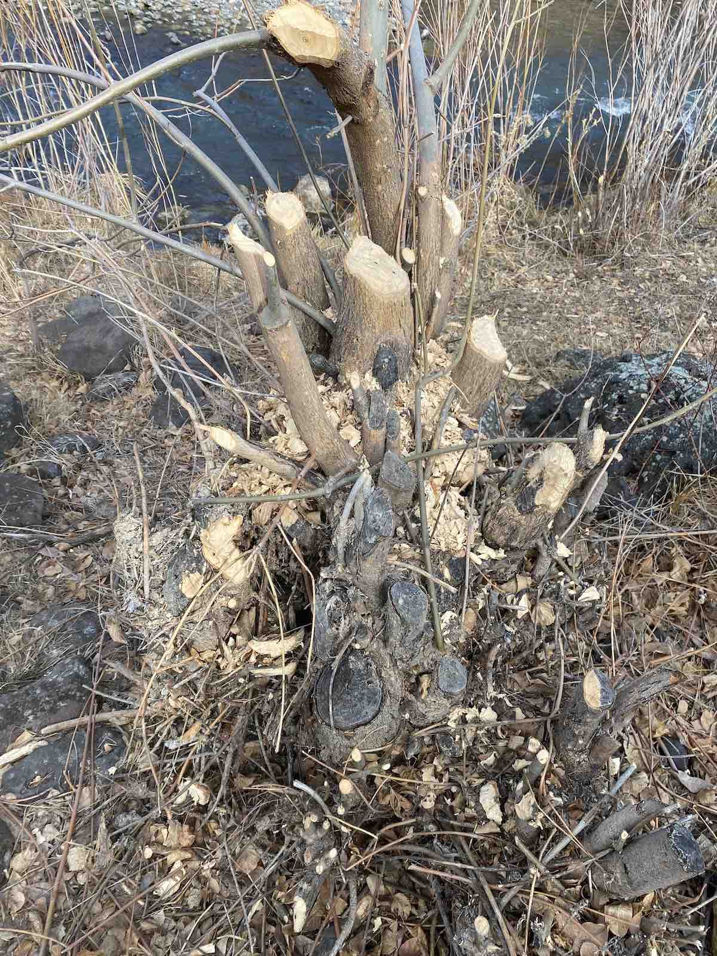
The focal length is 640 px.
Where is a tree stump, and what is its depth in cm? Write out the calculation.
Pixel: (299, 263)
Edges: (280, 192), (320, 353)
Size in pixels = √((320 - 280)² + (353 - 192)²) = 166 px
Physical size ≈ 28.1 cm
Distance from the camera = focal length × physical size / size in pixels = 640 × 28.1 / 166 = 108.3 cm
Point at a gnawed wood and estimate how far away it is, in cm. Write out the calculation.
Pixel: (371, 310)
Edges: (369, 370), (375, 244)
Size in pixels = √((375 - 369)² + (370 - 244)²) = 126 px
Physical size ≈ 20.8 cm
Distance from the camera = focal length × physical size / size in pixels = 640 × 20.8 / 126 = 105.7 cm
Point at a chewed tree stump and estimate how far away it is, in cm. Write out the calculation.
Pixel: (375, 647)
Edges: (369, 496), (379, 747)
Size in pixels = √((379 - 369)² + (747 - 496)²) = 251 px
Physical size ≈ 36.7 cm
Distance from the camera = focal length × physical size / size in pixels = 640 × 36.7 / 251 = 93.6 cm
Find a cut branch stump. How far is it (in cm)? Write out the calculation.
Pixel: (480, 365)
Edges: (473, 417), (489, 315)
Size in pixels = √((489 - 473)² + (417 - 315)²) = 103 px
Physical size ≈ 18.0 cm
Distance from the camera = focal length × physical size / size in pixels = 640 × 18.0 / 103 = 111.8 cm
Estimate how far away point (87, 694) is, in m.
1.099
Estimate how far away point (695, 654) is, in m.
1.132
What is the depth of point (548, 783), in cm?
92.9
